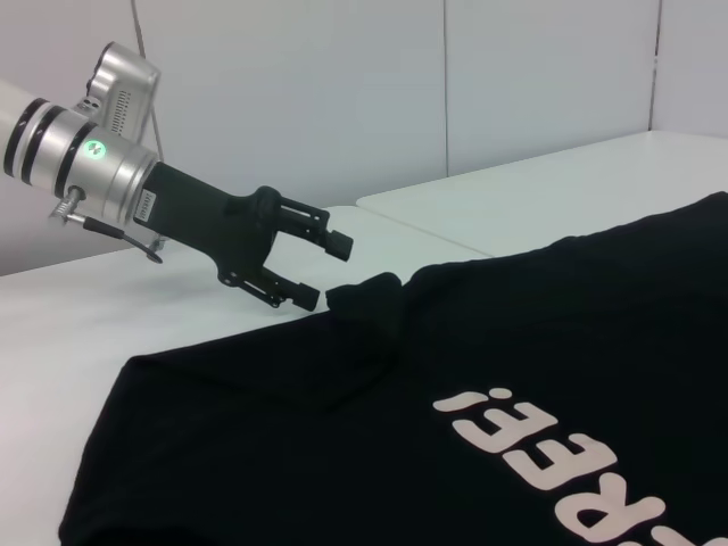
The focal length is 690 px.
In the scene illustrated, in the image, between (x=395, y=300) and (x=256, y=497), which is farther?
(x=395, y=300)

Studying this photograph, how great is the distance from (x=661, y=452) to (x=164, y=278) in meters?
0.480

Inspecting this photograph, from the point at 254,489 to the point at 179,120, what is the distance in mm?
549

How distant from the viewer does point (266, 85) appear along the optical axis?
83.1 centimetres

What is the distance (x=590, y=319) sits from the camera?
20.60 inches

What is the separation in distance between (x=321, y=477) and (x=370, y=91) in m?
0.637

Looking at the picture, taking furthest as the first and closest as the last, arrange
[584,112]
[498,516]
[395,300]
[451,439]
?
[584,112] → [395,300] → [451,439] → [498,516]

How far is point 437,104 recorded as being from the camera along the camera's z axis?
0.954 meters

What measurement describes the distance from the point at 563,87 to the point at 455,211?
363 mm

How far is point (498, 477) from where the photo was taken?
356mm

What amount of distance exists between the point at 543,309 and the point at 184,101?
0.484 metres

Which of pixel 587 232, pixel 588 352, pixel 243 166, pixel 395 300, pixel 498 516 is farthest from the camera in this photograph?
pixel 243 166

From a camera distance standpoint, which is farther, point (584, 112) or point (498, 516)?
point (584, 112)

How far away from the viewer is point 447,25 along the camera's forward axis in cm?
92.2

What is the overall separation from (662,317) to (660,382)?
0.096 meters

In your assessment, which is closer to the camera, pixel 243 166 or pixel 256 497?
pixel 256 497

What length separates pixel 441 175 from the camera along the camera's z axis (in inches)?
39.22

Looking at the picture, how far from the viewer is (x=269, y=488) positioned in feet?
1.171

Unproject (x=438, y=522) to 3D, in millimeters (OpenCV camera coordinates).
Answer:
(31, 117, 327)

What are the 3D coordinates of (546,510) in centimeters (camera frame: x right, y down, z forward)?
(8.3, 11.2, 33.0)

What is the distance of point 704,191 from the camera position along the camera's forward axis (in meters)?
0.820

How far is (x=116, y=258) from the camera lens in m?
0.742

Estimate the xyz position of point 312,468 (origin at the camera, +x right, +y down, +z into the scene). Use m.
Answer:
(-0.032, 0.104, 0.370)
